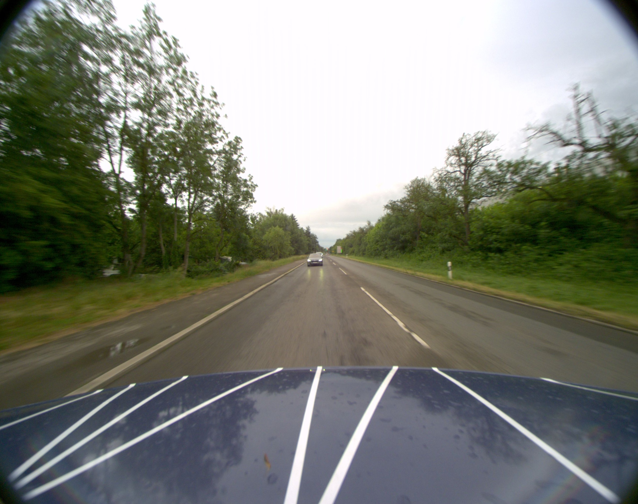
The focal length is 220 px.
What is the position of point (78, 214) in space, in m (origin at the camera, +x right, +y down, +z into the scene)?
(-7.68, -1.28, 7.12)

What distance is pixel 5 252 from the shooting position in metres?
5.91

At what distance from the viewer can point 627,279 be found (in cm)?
733

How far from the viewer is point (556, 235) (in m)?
11.0

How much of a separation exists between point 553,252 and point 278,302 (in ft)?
43.8

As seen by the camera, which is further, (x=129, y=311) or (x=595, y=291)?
(x=595, y=291)

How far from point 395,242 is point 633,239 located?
82.4ft

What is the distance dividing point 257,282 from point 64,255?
293 inches

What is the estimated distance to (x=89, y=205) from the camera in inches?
317

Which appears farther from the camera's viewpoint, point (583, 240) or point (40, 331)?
point (583, 240)

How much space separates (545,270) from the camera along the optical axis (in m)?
10.6

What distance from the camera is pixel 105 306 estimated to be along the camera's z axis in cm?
583

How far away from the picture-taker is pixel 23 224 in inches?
207

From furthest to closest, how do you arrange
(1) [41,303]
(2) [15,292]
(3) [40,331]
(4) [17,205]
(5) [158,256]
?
(5) [158,256] → (2) [15,292] → (1) [41,303] → (4) [17,205] → (3) [40,331]

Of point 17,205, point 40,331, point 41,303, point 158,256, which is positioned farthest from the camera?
point 158,256

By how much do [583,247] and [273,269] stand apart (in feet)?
66.2

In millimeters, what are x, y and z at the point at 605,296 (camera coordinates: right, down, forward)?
(9095, 1329, 7140)

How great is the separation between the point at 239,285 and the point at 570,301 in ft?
41.8

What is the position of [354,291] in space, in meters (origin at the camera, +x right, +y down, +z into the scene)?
(1.39, 1.52, 9.14)

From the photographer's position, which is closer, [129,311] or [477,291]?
[129,311]

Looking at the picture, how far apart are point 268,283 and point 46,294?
25.3ft

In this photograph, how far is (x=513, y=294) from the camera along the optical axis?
28.8 ft

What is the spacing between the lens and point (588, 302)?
21.7 feet
